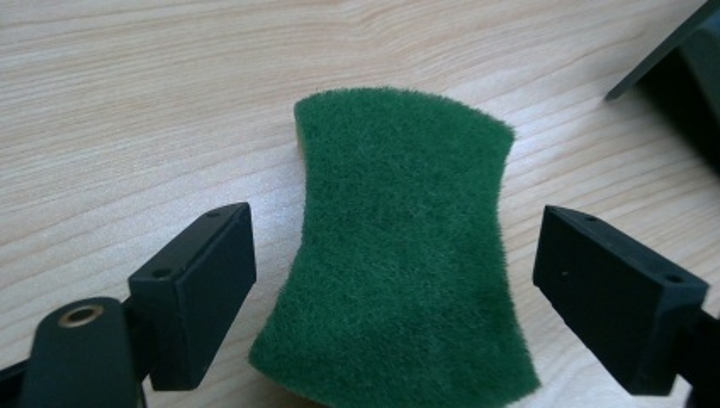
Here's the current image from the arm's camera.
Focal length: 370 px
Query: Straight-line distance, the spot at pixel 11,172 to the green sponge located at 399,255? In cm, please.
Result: The distance is about 14.5 centimeters.
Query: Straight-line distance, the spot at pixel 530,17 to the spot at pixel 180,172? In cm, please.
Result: The distance is about 18.1 centimeters.
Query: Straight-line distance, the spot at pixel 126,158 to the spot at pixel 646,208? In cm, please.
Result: The distance is about 20.8 centimeters.
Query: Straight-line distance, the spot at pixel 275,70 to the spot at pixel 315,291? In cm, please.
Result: The distance is about 10.5 centimeters.
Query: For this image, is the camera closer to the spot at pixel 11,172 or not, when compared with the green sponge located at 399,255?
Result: no
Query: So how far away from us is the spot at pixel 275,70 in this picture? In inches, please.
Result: The camera is 6.3 inches from the spot at pixel 275,70.
